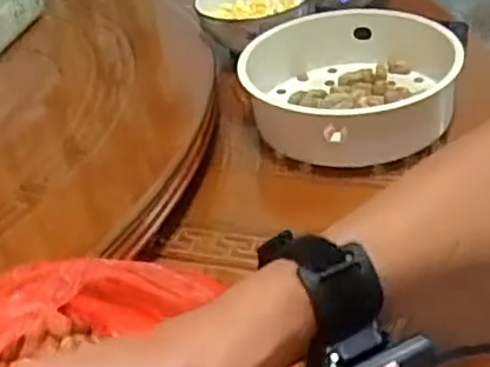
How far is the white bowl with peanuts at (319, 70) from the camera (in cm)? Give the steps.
Edge pixels: (236, 66), (463, 66)
Physical size ~ 22.1 cm
Size in the image = 463 - 236 = 227 px
Focal length ~ 700 px
Distance = focal length * physical size / size in the image = 700 * 22.1 / 227 = 68.1 cm
